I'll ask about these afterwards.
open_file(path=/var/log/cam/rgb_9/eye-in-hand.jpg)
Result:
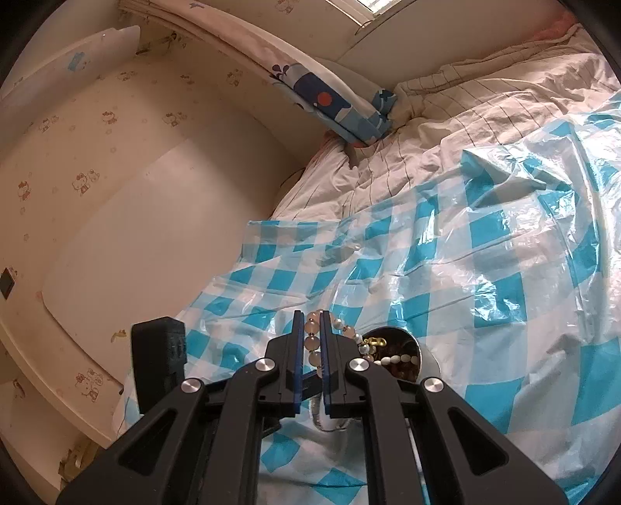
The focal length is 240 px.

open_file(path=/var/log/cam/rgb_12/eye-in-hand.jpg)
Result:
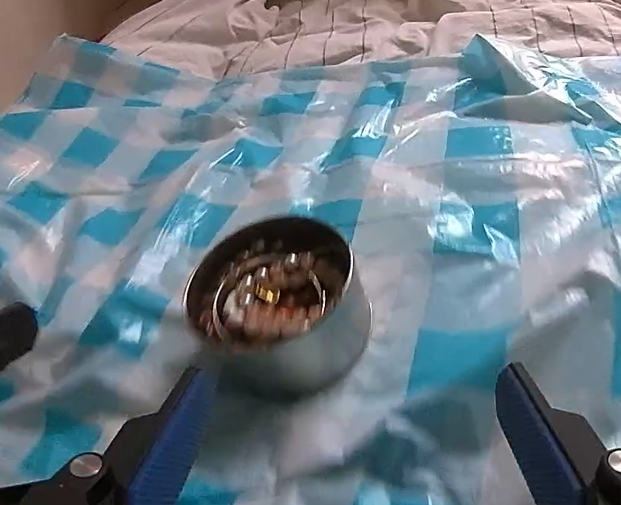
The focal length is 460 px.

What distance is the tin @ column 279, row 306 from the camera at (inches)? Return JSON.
{"result_in": 9.4}
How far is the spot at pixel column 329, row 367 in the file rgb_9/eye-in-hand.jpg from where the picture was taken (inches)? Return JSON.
{"result_in": 3.1}
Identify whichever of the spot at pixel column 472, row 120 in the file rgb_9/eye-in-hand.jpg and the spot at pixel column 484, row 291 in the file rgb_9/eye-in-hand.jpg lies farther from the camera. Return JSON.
{"result": "spot at pixel column 472, row 120 in the file rgb_9/eye-in-hand.jpg"}
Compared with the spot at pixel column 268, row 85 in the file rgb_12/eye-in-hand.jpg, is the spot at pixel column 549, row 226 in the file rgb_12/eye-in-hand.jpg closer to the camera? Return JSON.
{"result": true}
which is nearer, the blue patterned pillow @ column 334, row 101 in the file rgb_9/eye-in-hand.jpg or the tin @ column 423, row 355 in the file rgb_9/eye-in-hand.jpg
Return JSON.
{"result": "tin"}
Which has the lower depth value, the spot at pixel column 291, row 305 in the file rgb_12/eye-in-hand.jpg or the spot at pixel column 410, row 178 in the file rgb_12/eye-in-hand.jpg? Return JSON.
{"result": "spot at pixel column 291, row 305 in the file rgb_12/eye-in-hand.jpg"}
